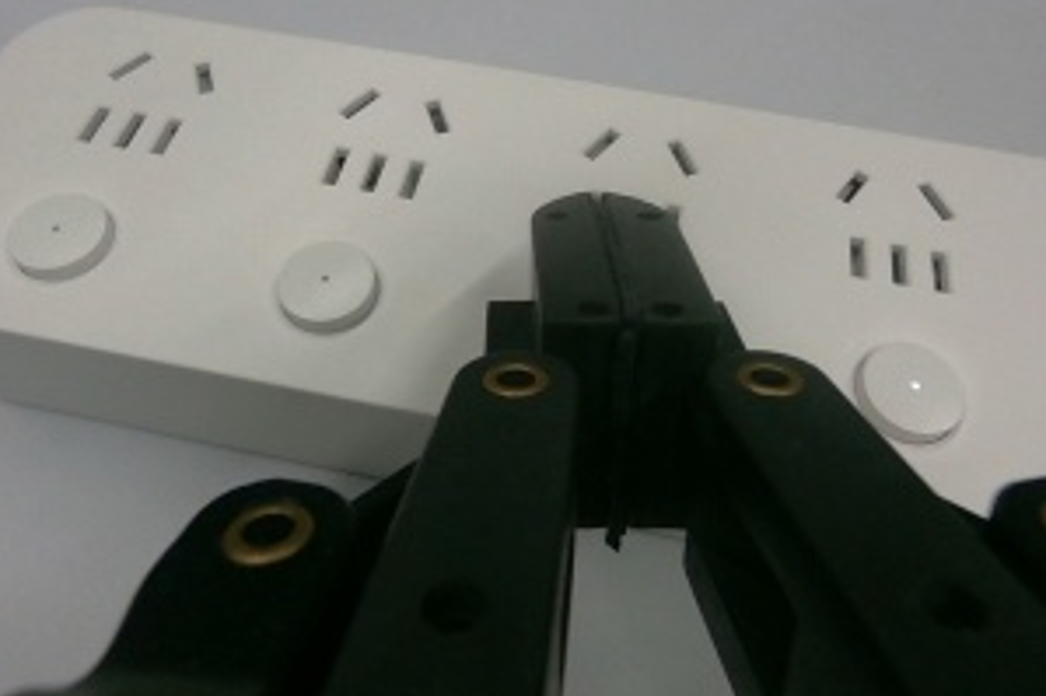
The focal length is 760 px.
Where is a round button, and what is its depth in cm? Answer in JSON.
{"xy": [911, 389], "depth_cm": 10.6}
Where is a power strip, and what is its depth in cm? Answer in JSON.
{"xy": [194, 236], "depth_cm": 11.6}
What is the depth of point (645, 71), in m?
0.182
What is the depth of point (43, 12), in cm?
18.6
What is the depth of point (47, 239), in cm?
11.3
